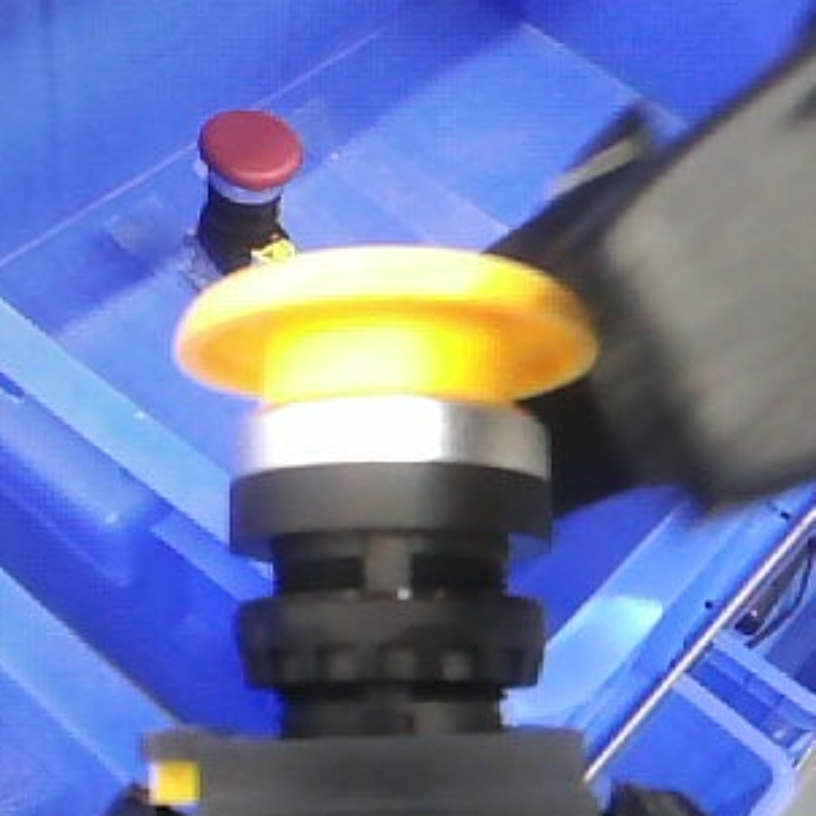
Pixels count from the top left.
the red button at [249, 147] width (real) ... 3.7 centimeters
